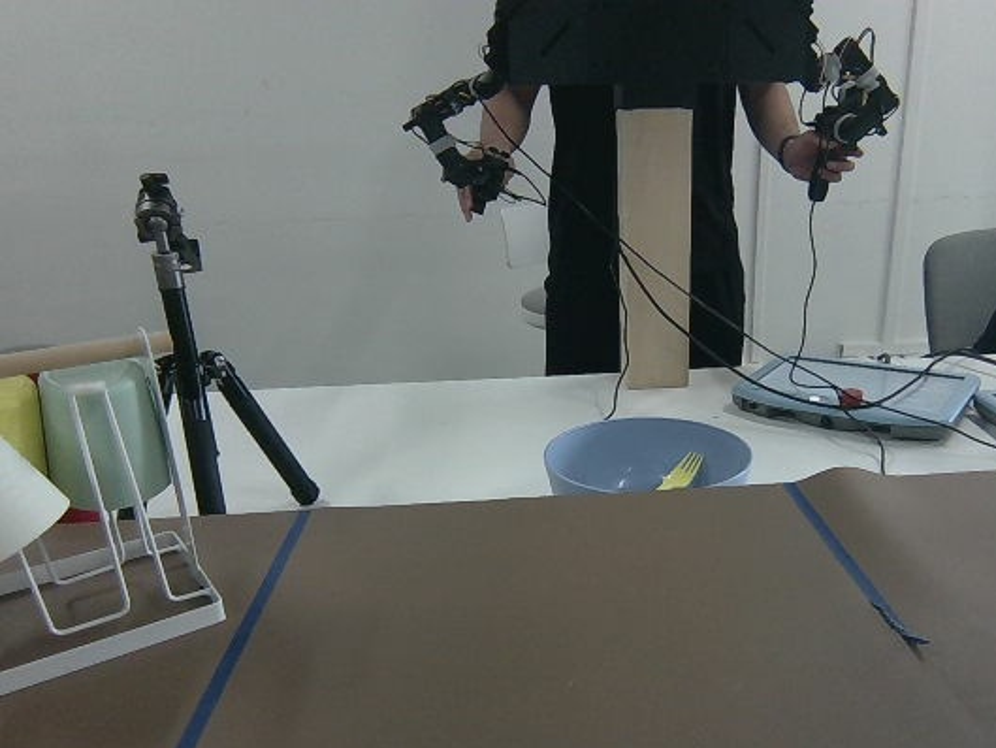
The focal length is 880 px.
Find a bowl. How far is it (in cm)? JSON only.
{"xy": [605, 456], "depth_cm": 88.5}
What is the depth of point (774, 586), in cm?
58.5
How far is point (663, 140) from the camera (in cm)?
119.7
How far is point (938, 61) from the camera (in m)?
2.463
